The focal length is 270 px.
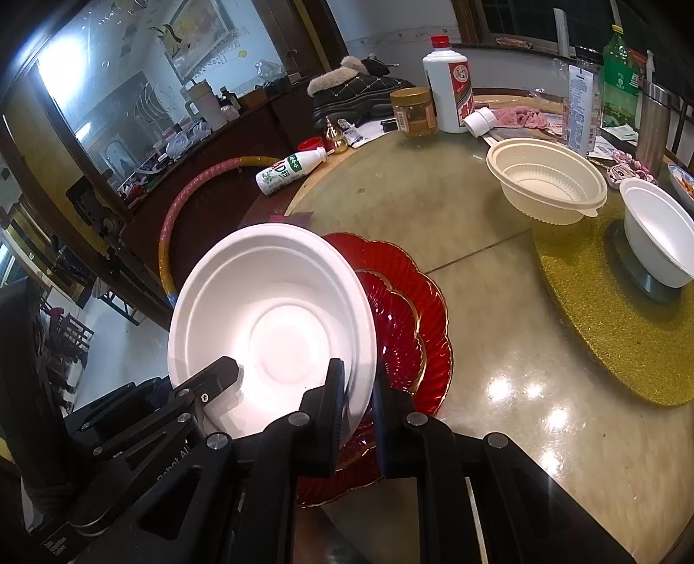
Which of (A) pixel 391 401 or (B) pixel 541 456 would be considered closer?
(A) pixel 391 401

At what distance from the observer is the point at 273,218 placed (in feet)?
1.323

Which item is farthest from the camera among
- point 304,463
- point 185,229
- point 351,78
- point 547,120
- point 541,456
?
point 185,229

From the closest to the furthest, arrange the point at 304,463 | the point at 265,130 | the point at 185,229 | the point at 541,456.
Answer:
the point at 304,463
the point at 541,456
the point at 185,229
the point at 265,130

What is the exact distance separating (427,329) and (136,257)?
114.7 cm

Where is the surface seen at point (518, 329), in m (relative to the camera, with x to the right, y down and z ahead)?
(0.148, 0.027, 0.208)

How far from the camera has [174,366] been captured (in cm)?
13.8

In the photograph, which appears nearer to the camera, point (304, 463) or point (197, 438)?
point (304, 463)

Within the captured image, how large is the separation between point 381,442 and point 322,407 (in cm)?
2.5

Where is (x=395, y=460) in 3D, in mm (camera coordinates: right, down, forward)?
(12, 47, 67)

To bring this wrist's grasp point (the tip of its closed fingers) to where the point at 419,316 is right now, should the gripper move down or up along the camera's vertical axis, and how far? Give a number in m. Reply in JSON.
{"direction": "up", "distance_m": 0.025}

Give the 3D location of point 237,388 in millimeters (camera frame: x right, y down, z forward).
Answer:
(-77, 60, 158)

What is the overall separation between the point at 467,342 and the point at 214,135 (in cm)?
121.2

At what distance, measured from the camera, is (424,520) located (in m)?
0.044

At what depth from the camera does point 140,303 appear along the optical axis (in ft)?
2.969

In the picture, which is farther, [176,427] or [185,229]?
[185,229]

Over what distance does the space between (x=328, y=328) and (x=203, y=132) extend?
3.963ft

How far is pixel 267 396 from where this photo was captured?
0.160m

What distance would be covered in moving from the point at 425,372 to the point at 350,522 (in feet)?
0.472

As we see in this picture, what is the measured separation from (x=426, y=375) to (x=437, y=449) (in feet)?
0.285

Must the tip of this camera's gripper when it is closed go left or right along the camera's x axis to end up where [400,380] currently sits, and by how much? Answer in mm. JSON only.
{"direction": "right", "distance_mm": 28}

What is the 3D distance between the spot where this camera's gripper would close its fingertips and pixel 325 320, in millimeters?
43

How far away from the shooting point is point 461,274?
25.7cm

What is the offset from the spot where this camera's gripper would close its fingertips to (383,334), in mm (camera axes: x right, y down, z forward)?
(20, -11, 60)

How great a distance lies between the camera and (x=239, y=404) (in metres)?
0.153

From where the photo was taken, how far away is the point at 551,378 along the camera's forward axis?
17.3cm

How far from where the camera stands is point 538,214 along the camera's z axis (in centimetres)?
21.0
